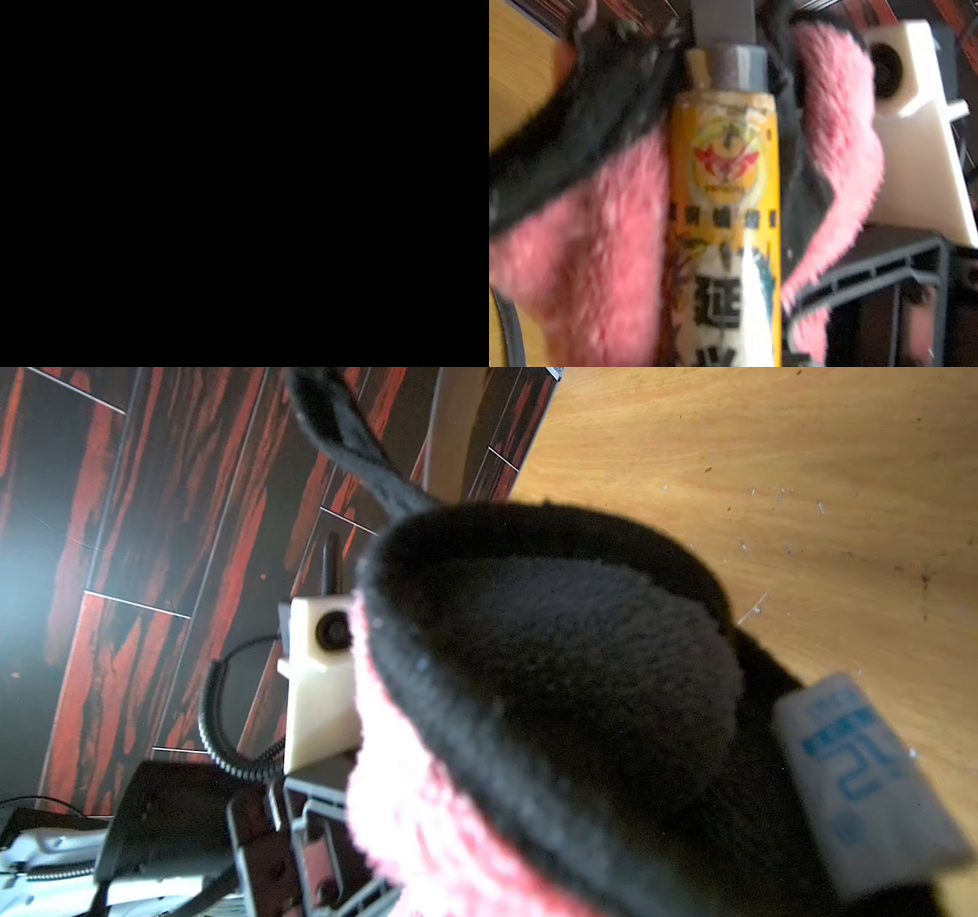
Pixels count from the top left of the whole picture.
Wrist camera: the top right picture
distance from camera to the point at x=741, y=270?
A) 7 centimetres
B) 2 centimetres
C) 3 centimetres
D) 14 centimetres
A
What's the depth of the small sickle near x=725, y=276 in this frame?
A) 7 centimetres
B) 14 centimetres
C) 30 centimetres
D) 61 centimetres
A
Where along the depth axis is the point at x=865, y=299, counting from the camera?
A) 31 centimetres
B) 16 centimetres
B
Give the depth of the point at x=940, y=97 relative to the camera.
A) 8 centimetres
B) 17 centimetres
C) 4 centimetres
B
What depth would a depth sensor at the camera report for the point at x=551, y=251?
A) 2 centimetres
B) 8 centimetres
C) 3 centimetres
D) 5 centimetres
B
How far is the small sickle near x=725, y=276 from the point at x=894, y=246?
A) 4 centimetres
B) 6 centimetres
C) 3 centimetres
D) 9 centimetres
D
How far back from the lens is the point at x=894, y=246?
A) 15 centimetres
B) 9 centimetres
A
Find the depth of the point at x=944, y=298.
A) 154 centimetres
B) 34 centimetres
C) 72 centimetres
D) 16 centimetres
D
